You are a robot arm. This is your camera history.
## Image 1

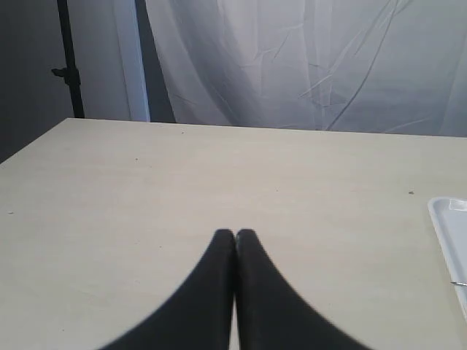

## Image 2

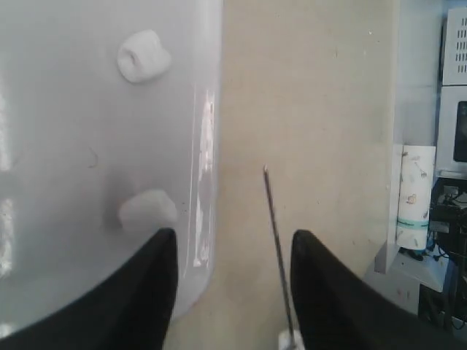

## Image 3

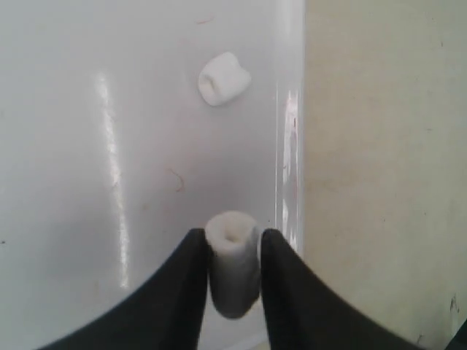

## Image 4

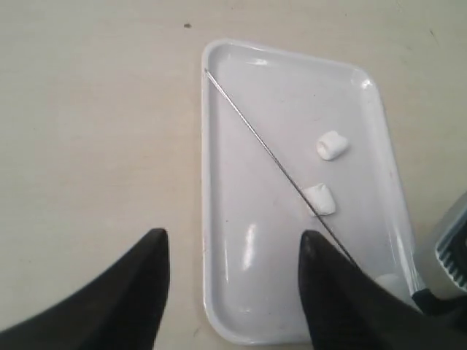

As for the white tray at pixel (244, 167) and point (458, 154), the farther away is point (458, 154).
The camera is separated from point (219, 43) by 34.9 centimetres.
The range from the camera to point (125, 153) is 28.4 centimetres.
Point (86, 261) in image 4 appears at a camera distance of 24.6 centimetres.
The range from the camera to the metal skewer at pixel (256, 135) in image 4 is 32.8 centimetres.
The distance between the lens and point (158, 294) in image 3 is 7.7 centimetres.
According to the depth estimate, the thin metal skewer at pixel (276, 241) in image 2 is 36.0 centimetres from the camera.
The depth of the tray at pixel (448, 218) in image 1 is 44.7 centimetres.
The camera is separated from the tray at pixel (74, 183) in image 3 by 15.7 centimetres.
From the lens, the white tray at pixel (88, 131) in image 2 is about 18.0 centimetres away.
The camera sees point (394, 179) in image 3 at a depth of 35.3 centimetres.
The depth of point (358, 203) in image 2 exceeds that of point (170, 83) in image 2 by 37.5 centimetres.
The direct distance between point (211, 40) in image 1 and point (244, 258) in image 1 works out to 78.3 centimetres.
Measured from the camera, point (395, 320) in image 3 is 36.6 centimetres away.
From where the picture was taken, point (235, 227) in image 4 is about 28.8 centimetres away.
